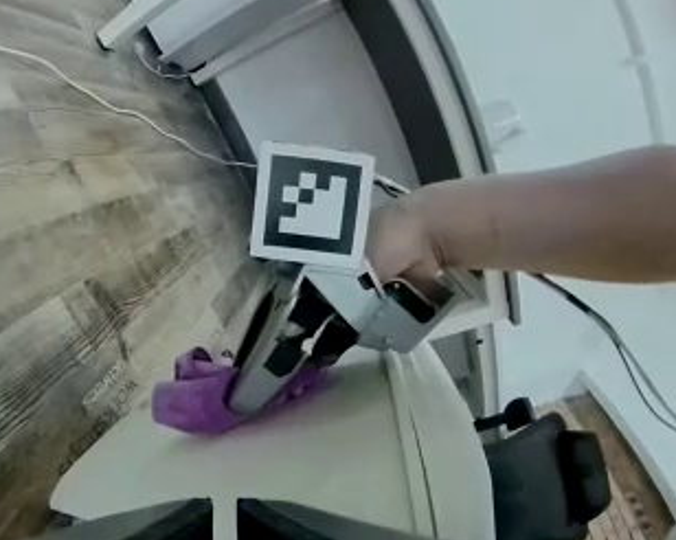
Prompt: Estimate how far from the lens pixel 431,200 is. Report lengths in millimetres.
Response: 235 millimetres

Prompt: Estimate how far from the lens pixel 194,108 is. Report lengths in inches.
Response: 48.2 inches

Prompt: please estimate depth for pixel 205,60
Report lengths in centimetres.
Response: 129.9 centimetres

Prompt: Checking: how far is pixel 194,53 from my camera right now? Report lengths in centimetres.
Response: 119.1 centimetres

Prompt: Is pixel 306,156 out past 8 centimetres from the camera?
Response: Yes

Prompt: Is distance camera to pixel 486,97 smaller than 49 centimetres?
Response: No

